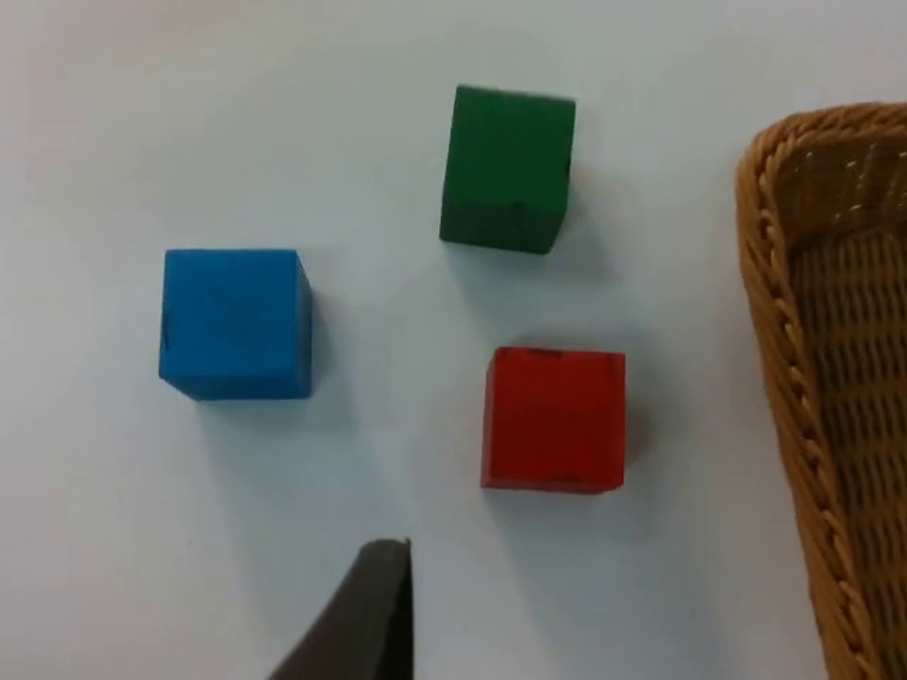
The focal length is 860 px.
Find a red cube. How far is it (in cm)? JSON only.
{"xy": [553, 420], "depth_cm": 31.2}
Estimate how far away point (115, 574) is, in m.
0.34
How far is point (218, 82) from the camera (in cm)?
39.3
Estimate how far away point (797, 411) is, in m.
0.30
